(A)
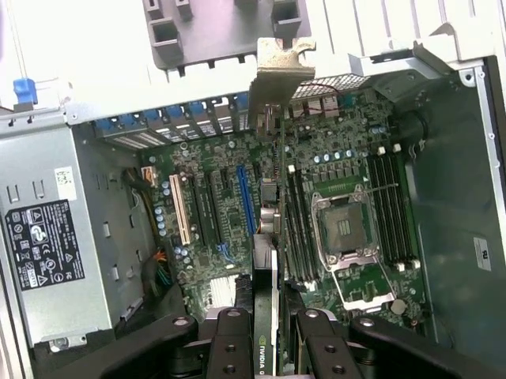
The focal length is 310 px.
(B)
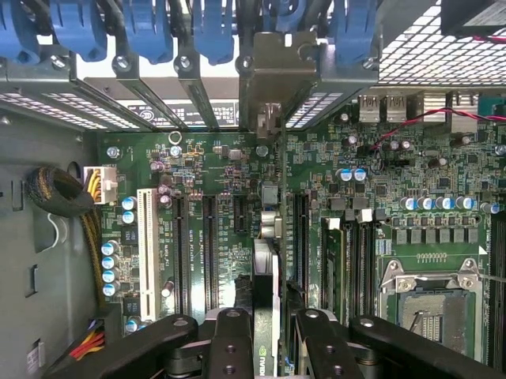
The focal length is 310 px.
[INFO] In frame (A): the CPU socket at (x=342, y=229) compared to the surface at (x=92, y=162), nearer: the surface at (x=92, y=162)
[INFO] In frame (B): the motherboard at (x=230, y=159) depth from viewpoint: 21 cm
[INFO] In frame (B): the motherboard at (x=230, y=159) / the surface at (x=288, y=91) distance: 9 cm
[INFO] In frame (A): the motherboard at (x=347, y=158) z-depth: 39 cm
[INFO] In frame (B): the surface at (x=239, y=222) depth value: 21 cm
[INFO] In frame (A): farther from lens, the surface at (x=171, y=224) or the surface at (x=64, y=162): the surface at (x=171, y=224)
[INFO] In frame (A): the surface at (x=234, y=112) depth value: 28 cm
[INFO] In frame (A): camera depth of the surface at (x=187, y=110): 28 cm
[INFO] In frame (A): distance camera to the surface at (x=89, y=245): 24 cm
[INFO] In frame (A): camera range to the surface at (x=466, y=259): 31 cm
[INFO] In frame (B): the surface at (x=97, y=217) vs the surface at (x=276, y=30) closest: the surface at (x=276, y=30)
